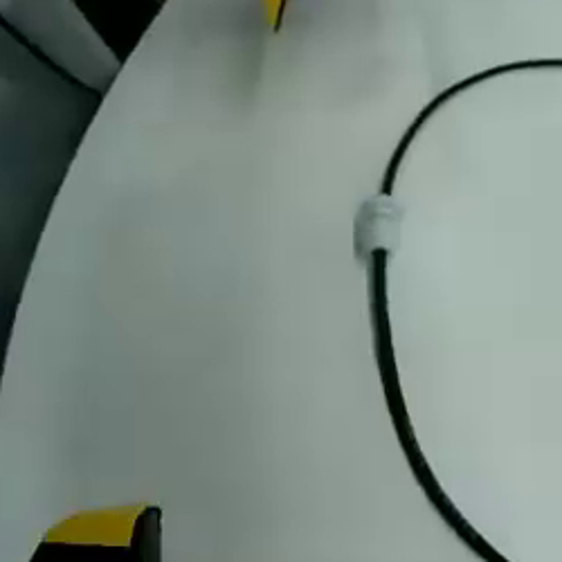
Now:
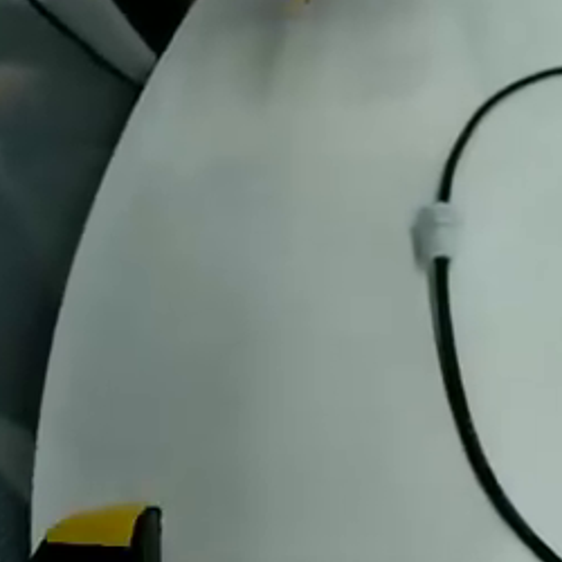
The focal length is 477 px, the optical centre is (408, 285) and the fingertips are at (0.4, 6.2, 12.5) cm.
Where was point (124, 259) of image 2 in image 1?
[82, 265]
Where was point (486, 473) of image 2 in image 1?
[426, 473]
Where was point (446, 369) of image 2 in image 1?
[383, 364]
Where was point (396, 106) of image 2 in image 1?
[350, 106]
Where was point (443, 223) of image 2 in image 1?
[384, 215]
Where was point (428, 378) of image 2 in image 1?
[365, 372]
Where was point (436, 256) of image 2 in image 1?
[375, 248]
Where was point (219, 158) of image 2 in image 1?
[176, 166]
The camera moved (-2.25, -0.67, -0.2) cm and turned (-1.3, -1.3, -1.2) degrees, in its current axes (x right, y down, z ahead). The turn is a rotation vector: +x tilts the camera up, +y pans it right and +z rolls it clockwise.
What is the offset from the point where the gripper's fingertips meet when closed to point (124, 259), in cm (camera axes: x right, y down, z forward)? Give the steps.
Match in image 1: (82, 265)
Lens distortion: too large to triangulate
Depth ≈ 23.5 cm
Right of the camera ≈ -16.0 cm
Down from the camera ≈ -1.5 cm
From the fingertips = (right, down, depth) − fingertips = (-16.0, -1.5, 23.5) − (0.4, 6.2, 12.5) = (-16.4, -7.7, 11.0) cm
Is that point where the fingertips would close? no
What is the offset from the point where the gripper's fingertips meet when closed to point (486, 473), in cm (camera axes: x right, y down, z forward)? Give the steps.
Match in image 1: (426, 473)
Lens distortion: too large to triangulate
Depth ≈ 19.9 cm
Right of the camera ≈ 3.5 cm
Down from the camera ≈ 8.3 cm
From the fingertips = (right, down, depth) − fingertips = (3.5, 8.3, 19.9) − (0.4, 6.2, 12.5) = (3.1, 2.1, 7.4) cm
Is that point where the fingertips would close? no
